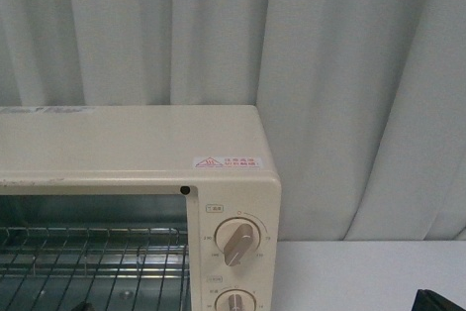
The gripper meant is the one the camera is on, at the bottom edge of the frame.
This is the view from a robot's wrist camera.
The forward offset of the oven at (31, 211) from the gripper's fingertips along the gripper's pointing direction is 34.8 centimetres.
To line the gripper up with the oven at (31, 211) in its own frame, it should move 22.7 centimetres left and 17.0 centimetres down.
